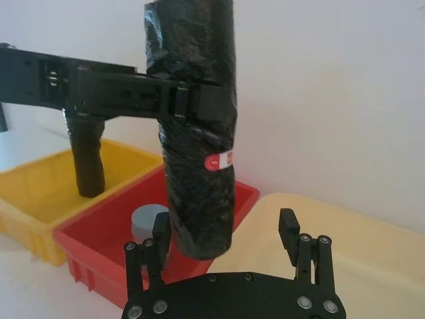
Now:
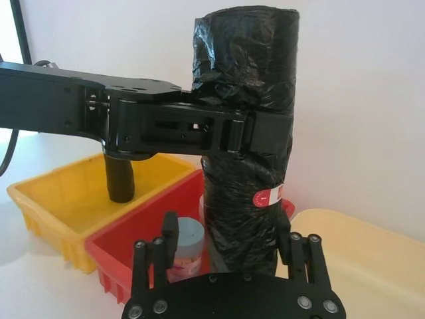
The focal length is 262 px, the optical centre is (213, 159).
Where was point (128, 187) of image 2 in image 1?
[97, 180]
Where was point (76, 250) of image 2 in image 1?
[45, 242]
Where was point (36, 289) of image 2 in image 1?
[1, 284]
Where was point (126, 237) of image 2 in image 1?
[96, 227]
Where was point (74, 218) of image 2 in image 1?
[42, 214]
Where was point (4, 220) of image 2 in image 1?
out of view
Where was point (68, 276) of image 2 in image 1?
[36, 269]
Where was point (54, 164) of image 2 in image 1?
[19, 162]
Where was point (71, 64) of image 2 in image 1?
hidden
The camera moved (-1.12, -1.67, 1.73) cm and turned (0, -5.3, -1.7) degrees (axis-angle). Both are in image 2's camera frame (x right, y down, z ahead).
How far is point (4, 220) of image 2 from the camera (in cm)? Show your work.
In image 1: out of view, so can't triangulate
Depth ≈ 40.6 cm
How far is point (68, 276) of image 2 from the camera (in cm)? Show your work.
In image 1: (36, 269)
Lens distortion: small
Without the rotation = (36, 269) rotated by (0, 5.3, 1.7) degrees = (66, 258)
Disparity in y = 258 − 276 = -18 px
Pixels from centre = 258 − 159 = 99 px
Depth = (focal length × move down − pixels from centre × move ahead) / disparity = (262 × (-1.67) − 99 × 1.73) / (-18) = (-437.54 − 171.27) / (-18) = -608.81 / (-18) = 33.8 cm
